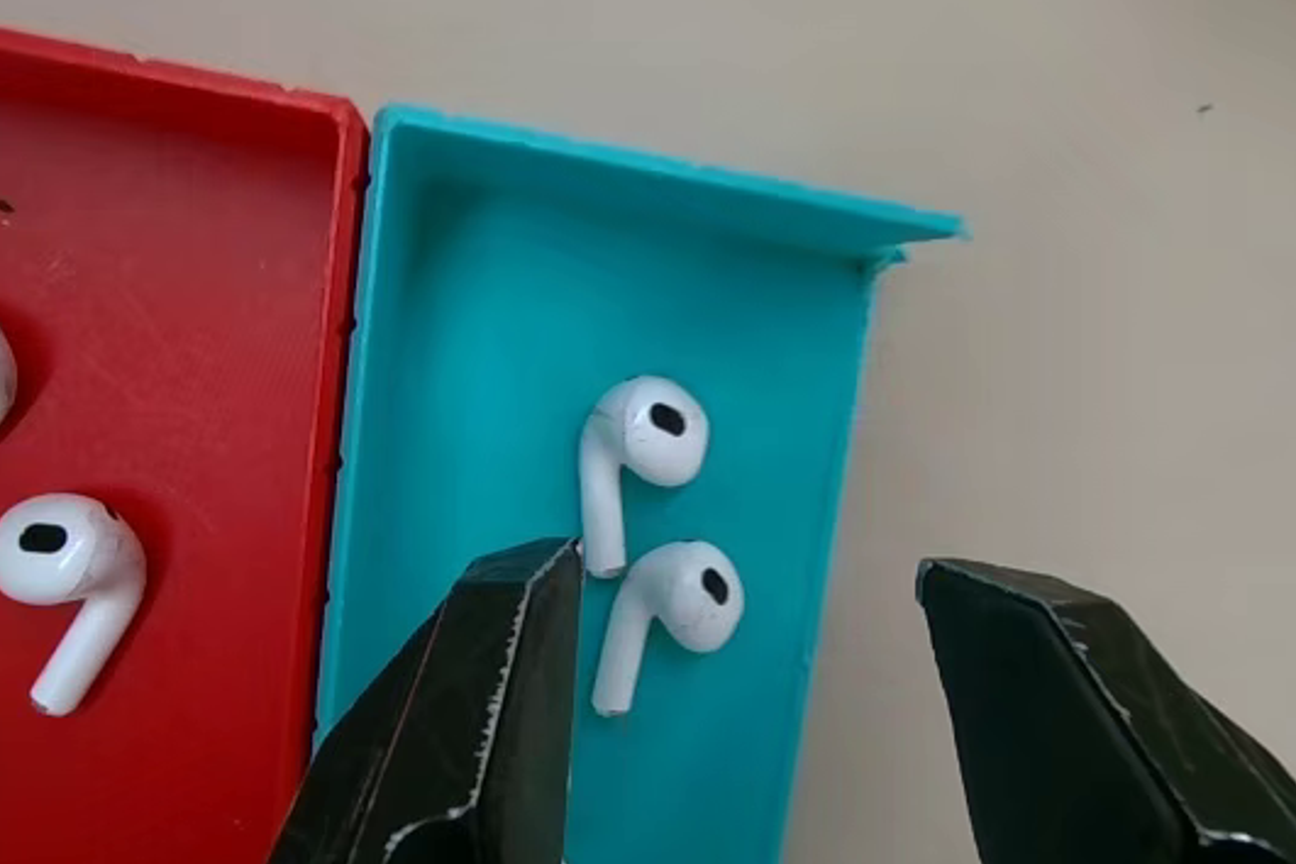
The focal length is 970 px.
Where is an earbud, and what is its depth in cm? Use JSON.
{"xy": [62, 547], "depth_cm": 12.7}
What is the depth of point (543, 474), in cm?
14.5
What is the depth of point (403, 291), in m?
0.13
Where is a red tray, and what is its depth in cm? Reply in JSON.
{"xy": [150, 218], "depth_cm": 13.0}
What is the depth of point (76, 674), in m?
0.13
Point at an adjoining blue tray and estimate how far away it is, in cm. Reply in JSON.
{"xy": [540, 272], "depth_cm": 14.0}
